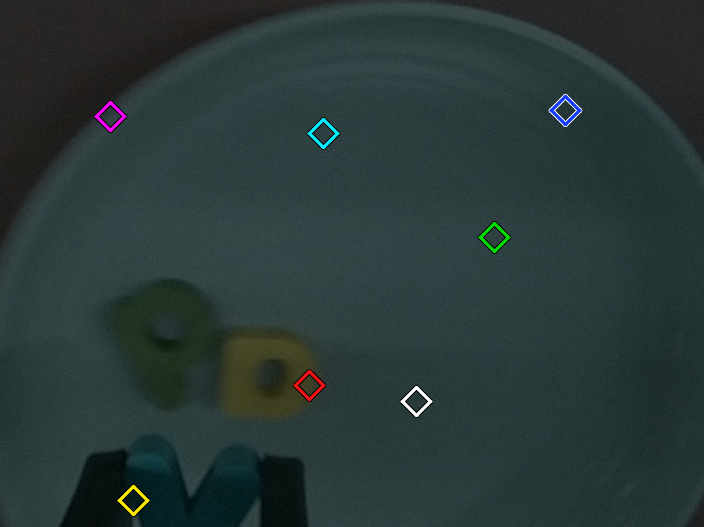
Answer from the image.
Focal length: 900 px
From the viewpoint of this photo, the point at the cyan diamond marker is 0.229 m away.
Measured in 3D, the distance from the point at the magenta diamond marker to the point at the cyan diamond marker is 0.057 m.
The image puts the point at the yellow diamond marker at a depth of 0.149 m.
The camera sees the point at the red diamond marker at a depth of 0.245 m.
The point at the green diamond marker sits 0.249 m from the camera.
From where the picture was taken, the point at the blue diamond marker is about 0.230 m away.
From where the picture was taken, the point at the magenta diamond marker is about 0.195 m away.
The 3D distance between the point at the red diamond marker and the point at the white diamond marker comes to 0.035 m.
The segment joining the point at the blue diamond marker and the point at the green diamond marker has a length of 0.040 m.
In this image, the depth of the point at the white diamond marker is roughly 0.262 m.
